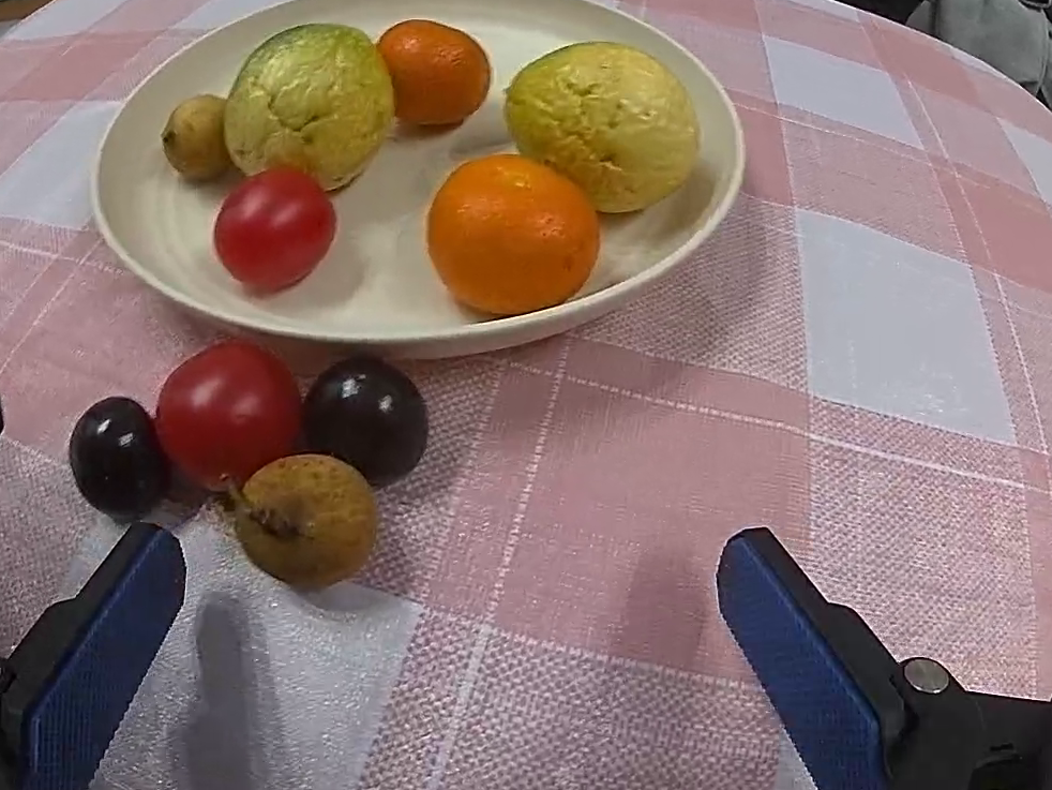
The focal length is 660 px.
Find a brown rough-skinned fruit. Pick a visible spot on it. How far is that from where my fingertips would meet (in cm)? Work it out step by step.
Where the fingertips would meet: pixel (455, 536), depth ≈ 12.9 cm
Brown rough-skinned fruit: pixel (307, 520), depth ≈ 10.8 cm
Forward = object depth − fingertip depth = 10.8 − 12.9 = -2.1 cm
Right of the fingertips ≈ -2.5 cm
Down from the fingertips ≈ -0.8 cm
Straight-line distance = √(forward² + right² + down²) = √((-2.1)² + (-2.5)² + (-0.8)²) = 3.4 cm
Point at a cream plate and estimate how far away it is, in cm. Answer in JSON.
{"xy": [163, 247], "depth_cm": 17.1}
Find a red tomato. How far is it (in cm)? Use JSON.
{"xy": [275, 227], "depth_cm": 15.0}
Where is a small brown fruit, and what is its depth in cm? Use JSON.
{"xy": [197, 136], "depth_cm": 17.6}
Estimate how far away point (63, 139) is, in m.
0.230
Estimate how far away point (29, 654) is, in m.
0.067
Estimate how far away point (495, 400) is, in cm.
14.8
